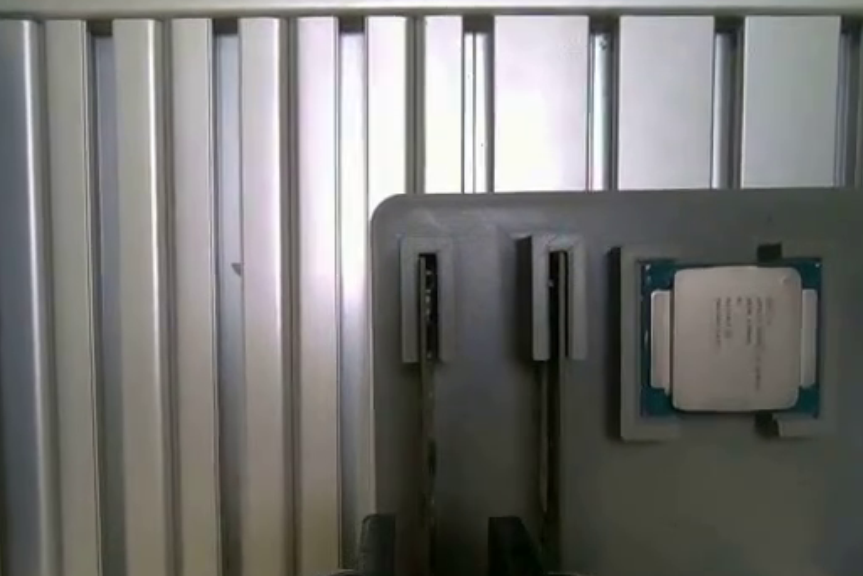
Q1. Would you say the square silver processor chip is wider than 3 inches? Return a boolean.
A1. false

